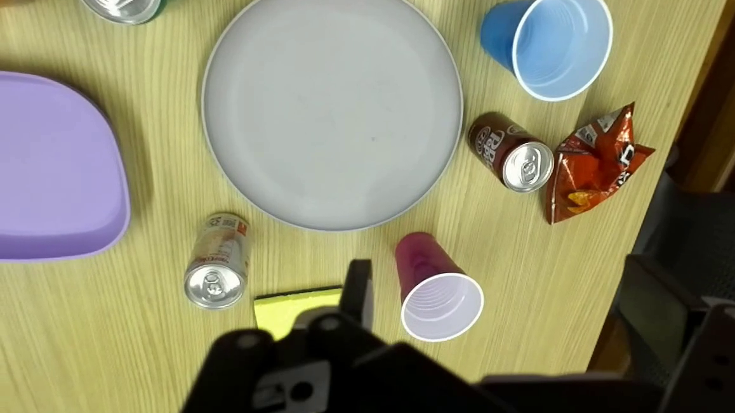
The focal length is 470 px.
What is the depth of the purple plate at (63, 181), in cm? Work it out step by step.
Real size: about 17.4 cm
Edge pixels: (65, 85), (65, 258)
Apparent size = 258 - 85 = 173 px
Distance = focal length * real size / apparent size = 470 * 17.4 / 173 = 47.3 cm
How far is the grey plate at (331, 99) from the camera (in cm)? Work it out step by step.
Real size: about 26.8 cm
Edge pixels: (202, 115), (462, 115)
Apparent size = 462 - 202 = 260 px
Distance = focal length * real size / apparent size = 470 * 26.8 / 260 = 48.4 cm
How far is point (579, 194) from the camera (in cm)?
55.1
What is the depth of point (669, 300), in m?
0.132
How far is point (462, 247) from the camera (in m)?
0.613
